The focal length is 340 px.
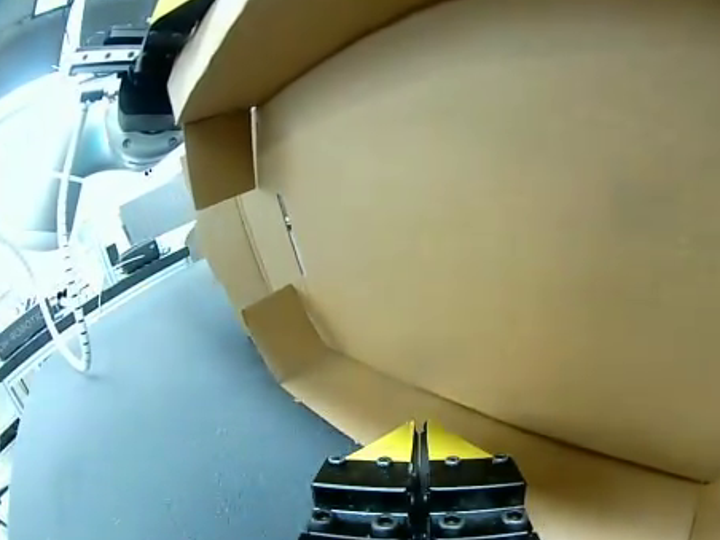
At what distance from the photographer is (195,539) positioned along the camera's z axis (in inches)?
3.18

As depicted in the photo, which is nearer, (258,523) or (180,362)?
(258,523)

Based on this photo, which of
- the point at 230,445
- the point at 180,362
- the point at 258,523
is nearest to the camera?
the point at 258,523

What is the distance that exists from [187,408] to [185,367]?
5.6 cm

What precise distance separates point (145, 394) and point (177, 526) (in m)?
0.12

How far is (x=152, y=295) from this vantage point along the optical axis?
1.533 ft

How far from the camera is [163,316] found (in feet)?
1.12

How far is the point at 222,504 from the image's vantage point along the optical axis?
3.79 inches

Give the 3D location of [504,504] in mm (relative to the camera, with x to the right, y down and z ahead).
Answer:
(33, 57, 62)

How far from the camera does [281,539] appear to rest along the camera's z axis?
8.0 centimetres

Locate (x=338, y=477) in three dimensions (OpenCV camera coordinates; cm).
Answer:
(-0.7, 5.1, 7.3)

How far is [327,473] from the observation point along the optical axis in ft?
0.24

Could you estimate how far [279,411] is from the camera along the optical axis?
14.9 cm

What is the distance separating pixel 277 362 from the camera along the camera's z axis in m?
0.18

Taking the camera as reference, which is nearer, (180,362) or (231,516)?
(231,516)

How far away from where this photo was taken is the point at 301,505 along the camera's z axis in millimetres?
94

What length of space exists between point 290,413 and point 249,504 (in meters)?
0.06

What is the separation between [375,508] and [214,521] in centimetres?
7.0

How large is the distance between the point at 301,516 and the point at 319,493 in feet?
0.12

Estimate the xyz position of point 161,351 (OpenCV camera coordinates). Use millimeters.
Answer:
(-175, 63, 249)

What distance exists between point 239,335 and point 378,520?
0.20m

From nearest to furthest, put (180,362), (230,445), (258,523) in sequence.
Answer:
(258,523) < (230,445) < (180,362)
